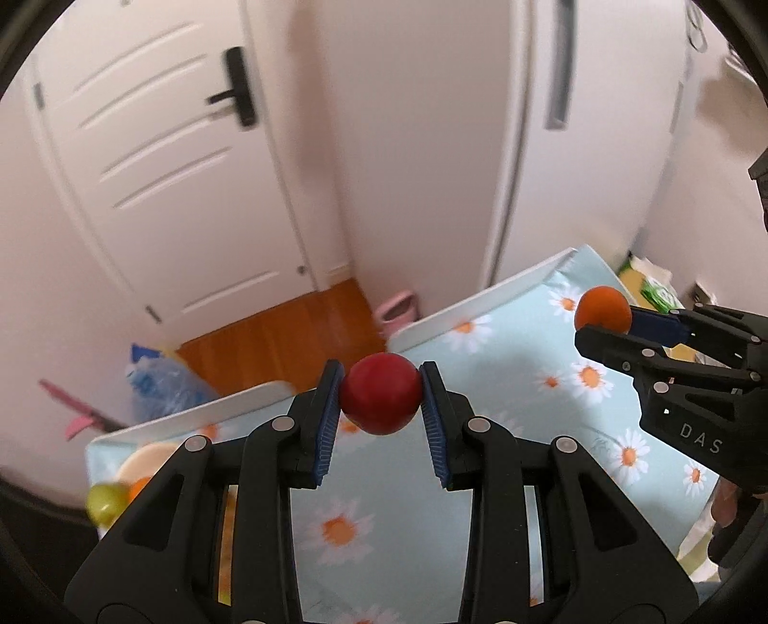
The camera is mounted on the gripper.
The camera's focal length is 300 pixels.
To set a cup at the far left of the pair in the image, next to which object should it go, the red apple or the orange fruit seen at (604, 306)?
The red apple.
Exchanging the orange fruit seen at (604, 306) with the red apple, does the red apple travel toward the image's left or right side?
Right.
